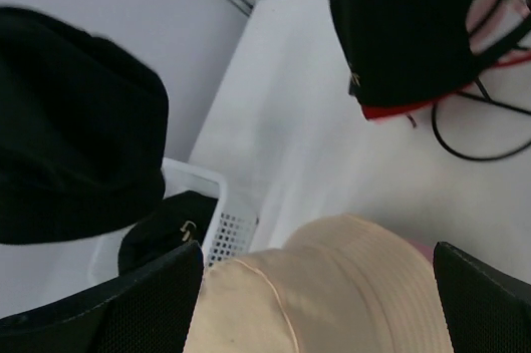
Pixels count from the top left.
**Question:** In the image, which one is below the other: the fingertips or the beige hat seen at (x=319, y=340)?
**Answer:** the beige hat seen at (x=319, y=340)

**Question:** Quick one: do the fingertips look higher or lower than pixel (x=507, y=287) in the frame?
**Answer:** higher

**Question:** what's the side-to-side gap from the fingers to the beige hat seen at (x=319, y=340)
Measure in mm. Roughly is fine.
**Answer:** right by 2

